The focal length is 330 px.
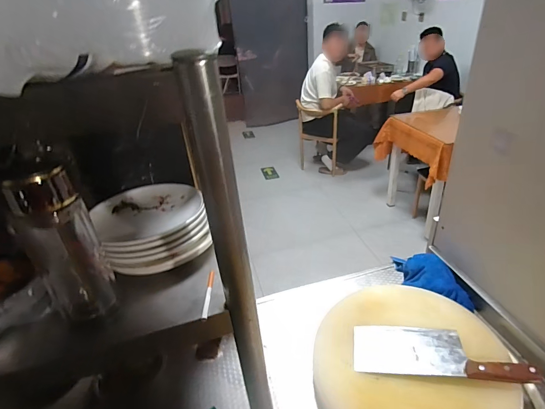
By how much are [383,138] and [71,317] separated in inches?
94.17

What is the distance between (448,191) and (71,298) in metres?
0.783

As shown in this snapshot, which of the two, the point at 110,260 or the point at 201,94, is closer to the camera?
the point at 201,94

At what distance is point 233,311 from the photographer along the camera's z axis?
42.8 centimetres

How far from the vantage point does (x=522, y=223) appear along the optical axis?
2.070ft

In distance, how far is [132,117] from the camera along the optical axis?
0.562 m

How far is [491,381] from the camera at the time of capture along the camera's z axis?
549 mm

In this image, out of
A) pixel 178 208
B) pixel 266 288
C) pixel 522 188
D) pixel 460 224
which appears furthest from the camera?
pixel 266 288

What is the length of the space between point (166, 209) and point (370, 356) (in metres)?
0.468

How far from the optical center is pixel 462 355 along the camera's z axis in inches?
23.62

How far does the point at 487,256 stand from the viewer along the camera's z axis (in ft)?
2.326

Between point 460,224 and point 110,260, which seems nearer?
point 110,260

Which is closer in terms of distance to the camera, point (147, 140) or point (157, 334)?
point (147, 140)

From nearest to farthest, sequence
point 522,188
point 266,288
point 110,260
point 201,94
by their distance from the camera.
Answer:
point 201,94
point 110,260
point 522,188
point 266,288

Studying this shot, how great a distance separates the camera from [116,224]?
0.531 meters

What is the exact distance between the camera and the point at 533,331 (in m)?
0.623

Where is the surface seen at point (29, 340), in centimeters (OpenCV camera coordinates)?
(-30.3, 17.1, 45.1)

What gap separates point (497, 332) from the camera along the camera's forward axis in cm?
68.5

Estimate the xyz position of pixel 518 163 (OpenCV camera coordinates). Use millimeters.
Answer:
(494, -83, 620)

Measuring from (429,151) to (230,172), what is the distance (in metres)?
1.928

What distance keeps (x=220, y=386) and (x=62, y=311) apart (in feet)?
1.178

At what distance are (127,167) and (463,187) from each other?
0.712 meters

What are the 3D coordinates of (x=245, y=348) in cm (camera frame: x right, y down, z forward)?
(-3.6, 20.0, 46.7)
